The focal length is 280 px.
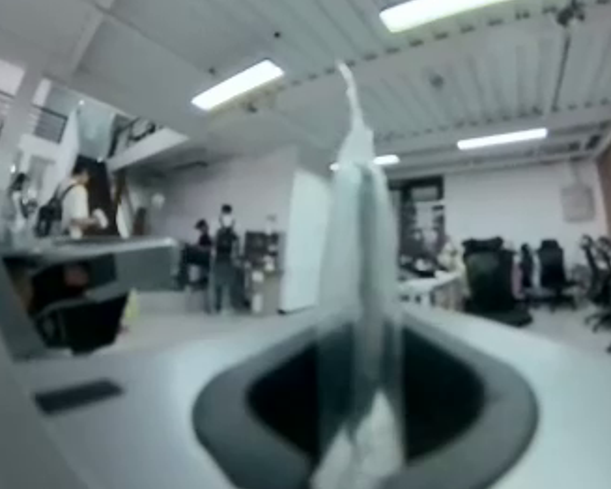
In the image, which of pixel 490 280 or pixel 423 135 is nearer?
pixel 490 280

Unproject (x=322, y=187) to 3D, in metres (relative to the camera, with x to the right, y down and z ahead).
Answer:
(0.299, -1.060, 5.231)

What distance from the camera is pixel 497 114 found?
296.3 centimetres

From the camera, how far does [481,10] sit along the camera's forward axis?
1.38m

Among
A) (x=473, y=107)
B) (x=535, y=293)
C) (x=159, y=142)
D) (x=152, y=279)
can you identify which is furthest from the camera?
(x=159, y=142)

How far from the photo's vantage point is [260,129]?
432.2cm

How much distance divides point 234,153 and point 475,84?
183.89 inches

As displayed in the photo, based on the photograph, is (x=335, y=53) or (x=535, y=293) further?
(x=535, y=293)

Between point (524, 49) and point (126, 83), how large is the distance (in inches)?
182.36

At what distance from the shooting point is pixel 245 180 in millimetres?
5340

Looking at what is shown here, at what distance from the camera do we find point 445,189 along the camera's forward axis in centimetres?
484.3

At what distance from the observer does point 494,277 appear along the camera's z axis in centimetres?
223.8

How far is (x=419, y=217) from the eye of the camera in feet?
17.24

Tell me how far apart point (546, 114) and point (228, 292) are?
17.732ft

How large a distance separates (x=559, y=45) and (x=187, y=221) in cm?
711.3

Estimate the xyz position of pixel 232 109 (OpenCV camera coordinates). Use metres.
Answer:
(-1.085, -1.815, 3.631)

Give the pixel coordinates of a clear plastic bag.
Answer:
(357,241)

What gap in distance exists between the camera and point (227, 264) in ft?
14.58
